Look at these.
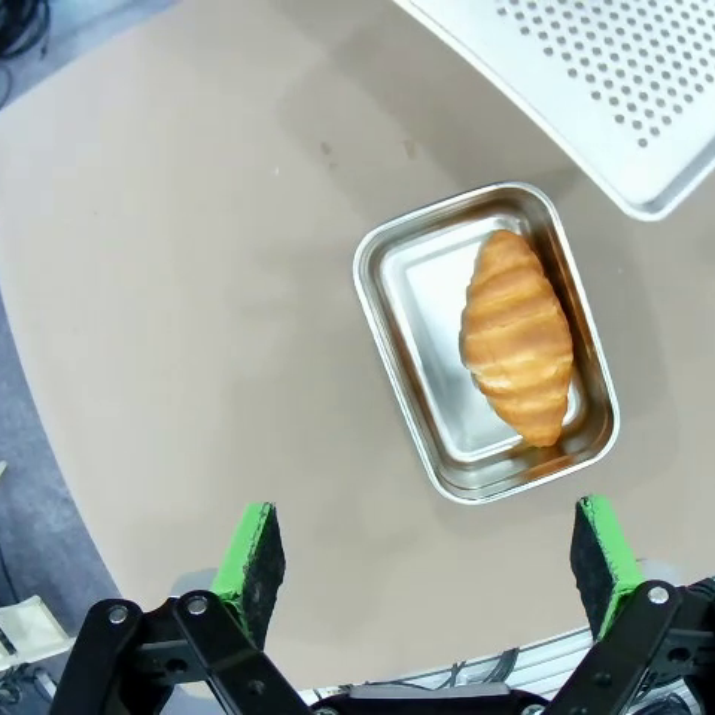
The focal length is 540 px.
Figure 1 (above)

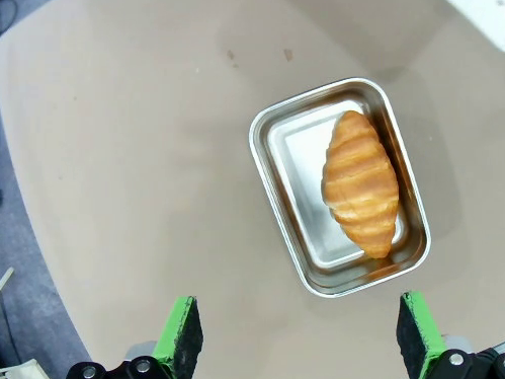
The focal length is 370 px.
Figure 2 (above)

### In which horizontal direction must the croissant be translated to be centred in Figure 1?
left

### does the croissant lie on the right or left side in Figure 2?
right

